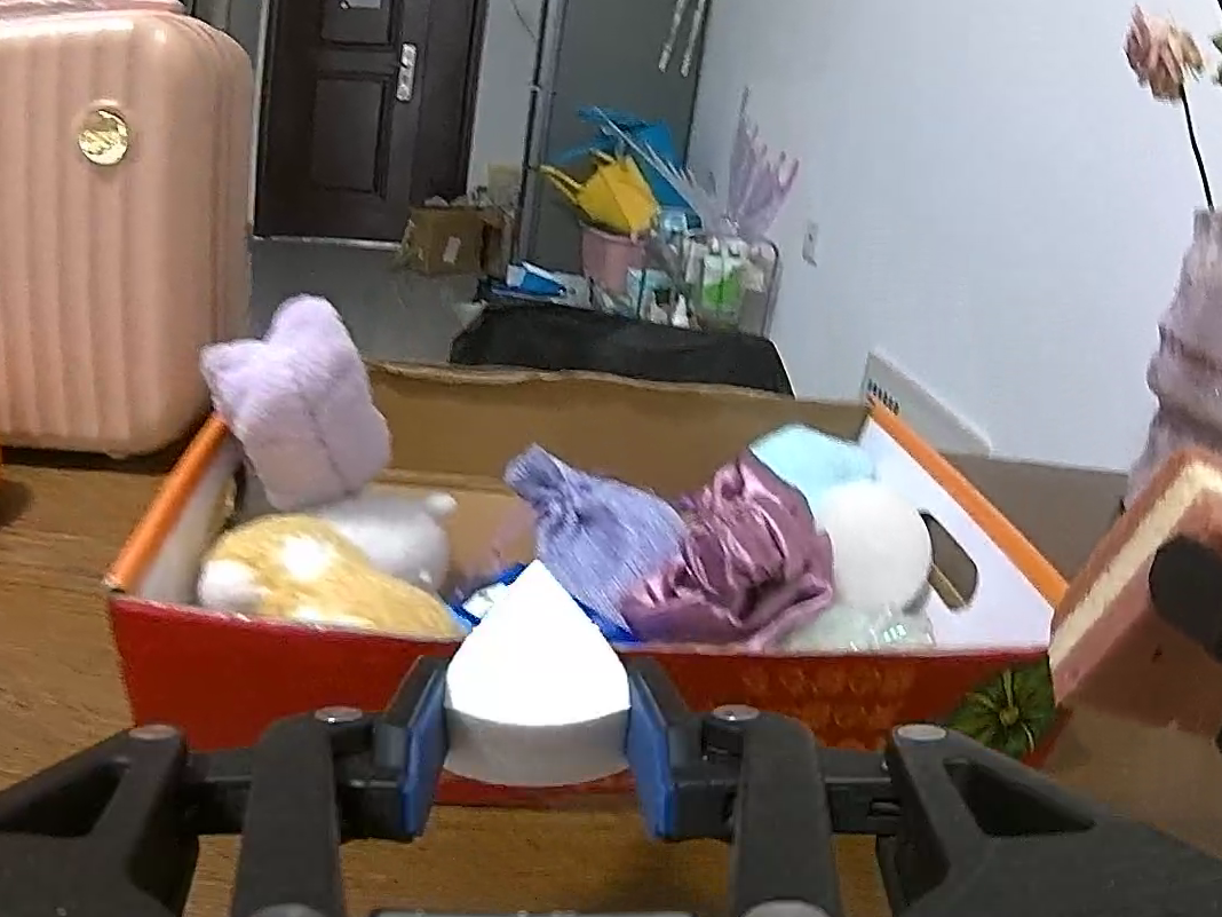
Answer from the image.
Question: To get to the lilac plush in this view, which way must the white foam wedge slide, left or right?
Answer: left

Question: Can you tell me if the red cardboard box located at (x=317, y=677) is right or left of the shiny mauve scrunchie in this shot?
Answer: left

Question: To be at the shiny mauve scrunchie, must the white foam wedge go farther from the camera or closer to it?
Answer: farther

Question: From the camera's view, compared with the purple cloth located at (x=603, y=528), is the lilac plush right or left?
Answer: left

